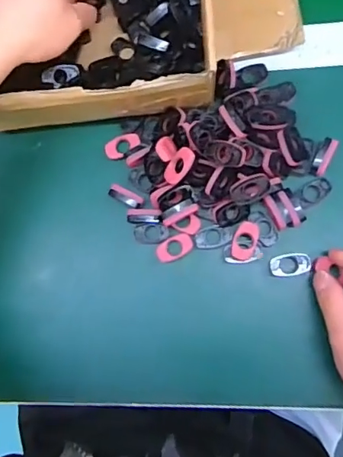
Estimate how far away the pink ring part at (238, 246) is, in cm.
42.9
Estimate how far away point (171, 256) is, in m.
0.442
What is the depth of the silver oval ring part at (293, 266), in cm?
42.6
